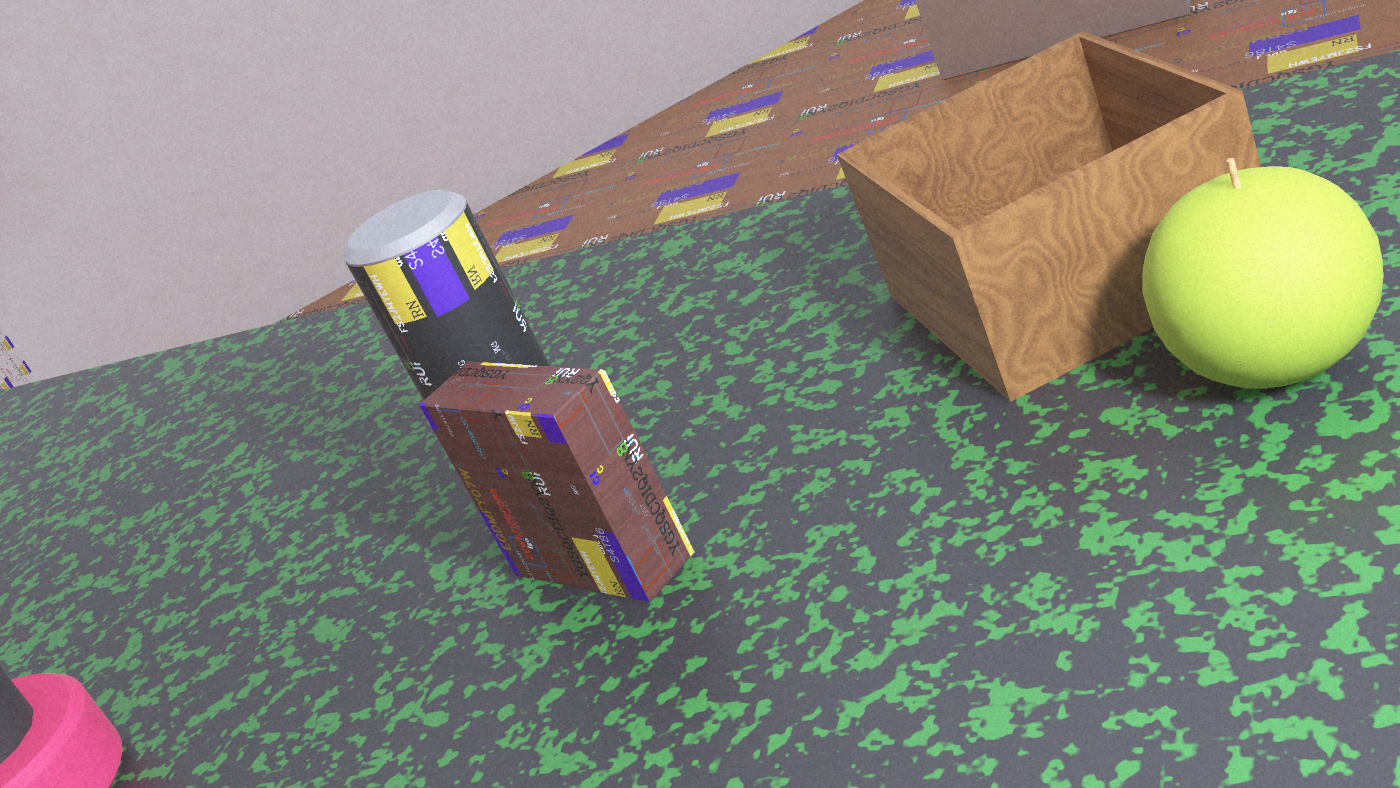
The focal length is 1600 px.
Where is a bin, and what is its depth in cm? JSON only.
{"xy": [1060, 238], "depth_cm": 58.3}
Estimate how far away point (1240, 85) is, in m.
2.465
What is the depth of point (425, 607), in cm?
64.4
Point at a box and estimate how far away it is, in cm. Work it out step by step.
Pixel: (559, 476)
Opposite edges: (498, 363), (630, 597)
Apparent size = √((630 − 498)² + (597 − 363)²) = 269 px
Physical size ≈ 9.9 cm
Distance = focal length × physical size ÷ apparent size = 1600 × 9.9 ÷ 269 = 58.9 cm
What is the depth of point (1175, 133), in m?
0.579
